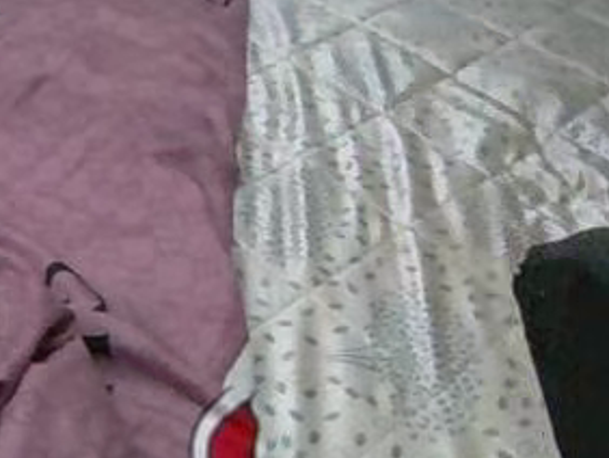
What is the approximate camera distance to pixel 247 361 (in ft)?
1.545

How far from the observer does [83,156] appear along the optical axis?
1.821 feet

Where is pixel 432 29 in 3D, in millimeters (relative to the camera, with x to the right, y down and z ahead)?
(112, -177, 803)

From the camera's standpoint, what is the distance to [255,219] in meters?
0.589

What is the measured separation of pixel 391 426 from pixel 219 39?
1.157 ft

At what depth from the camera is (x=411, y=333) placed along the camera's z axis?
543 millimetres

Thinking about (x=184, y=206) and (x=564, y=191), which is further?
(x=564, y=191)

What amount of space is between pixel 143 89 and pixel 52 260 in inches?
7.51

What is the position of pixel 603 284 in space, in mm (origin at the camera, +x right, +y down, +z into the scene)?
(28, 5, 90)

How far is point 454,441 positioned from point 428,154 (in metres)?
0.248

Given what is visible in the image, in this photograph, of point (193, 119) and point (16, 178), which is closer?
point (16, 178)

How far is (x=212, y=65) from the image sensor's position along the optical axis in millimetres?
672

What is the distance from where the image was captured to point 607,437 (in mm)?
91

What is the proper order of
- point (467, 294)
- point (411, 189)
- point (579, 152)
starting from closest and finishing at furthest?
point (467, 294) < point (411, 189) < point (579, 152)

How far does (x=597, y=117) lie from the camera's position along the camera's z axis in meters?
0.748

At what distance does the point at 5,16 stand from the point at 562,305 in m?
0.657

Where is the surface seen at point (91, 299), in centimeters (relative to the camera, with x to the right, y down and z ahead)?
(-11.2, 3.8, 45.6)

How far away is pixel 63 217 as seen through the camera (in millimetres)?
513

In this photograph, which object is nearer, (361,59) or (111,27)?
(111,27)

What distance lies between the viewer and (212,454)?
0.433 meters

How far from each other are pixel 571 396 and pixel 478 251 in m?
0.516

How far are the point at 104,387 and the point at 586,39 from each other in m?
0.607

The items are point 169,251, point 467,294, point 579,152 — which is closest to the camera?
point 169,251
